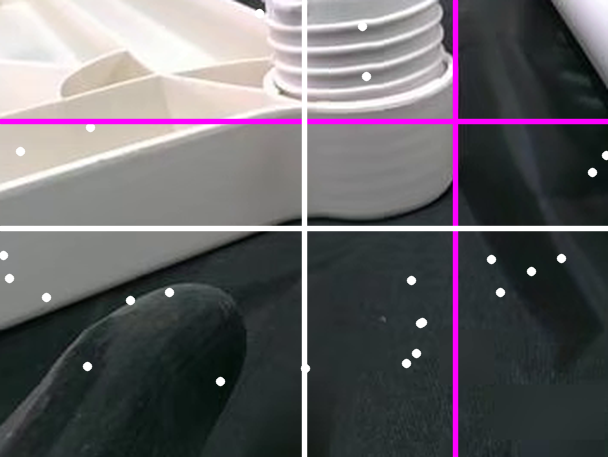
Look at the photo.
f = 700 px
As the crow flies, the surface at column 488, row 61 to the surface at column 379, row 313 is 15.2 centimetres.
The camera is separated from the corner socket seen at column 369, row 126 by 16.5 centimetres.
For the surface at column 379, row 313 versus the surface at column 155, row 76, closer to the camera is the surface at column 379, row 313.
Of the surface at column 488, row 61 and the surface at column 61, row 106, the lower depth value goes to the surface at column 61, row 106.
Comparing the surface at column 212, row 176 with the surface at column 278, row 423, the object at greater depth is the surface at column 212, row 176.
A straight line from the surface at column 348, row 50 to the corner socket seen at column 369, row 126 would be 1.8 centimetres long.
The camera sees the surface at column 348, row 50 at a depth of 15.9 centimetres.
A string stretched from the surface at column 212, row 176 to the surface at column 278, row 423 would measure 6.5 centimetres.
